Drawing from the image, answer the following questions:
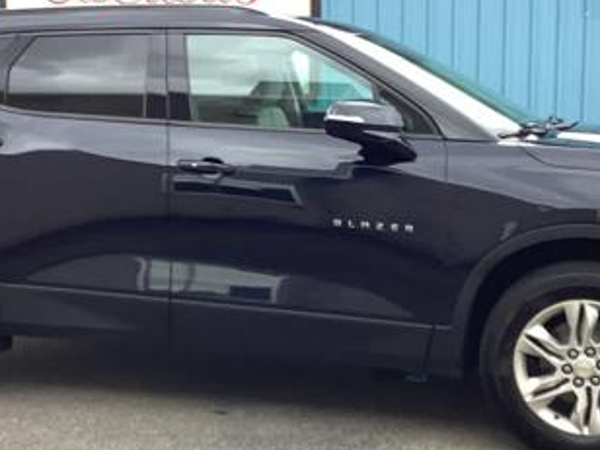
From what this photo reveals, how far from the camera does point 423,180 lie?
448cm

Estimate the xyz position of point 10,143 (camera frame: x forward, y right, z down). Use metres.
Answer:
(5.04, -1.27, -0.36)

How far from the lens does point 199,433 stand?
4819 mm

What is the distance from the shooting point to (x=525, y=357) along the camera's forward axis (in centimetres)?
444

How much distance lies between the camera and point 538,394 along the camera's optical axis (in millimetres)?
4424

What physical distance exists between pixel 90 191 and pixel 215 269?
2.14 ft

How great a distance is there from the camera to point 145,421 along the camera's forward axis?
16.3 ft

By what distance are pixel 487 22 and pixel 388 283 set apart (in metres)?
5.91

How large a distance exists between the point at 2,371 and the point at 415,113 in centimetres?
258

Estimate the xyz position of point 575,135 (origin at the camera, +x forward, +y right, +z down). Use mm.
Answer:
(4789, 1158, -377)

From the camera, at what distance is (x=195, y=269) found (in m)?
4.82

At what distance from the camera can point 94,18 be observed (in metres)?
5.16

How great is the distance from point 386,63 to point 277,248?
907mm

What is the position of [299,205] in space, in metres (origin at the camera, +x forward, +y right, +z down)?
(4.62, 0.00, -0.08)

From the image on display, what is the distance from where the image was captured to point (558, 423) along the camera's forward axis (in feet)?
14.5

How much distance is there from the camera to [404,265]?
4.53 m

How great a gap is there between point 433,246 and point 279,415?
3.66 ft

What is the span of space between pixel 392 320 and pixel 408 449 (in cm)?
53
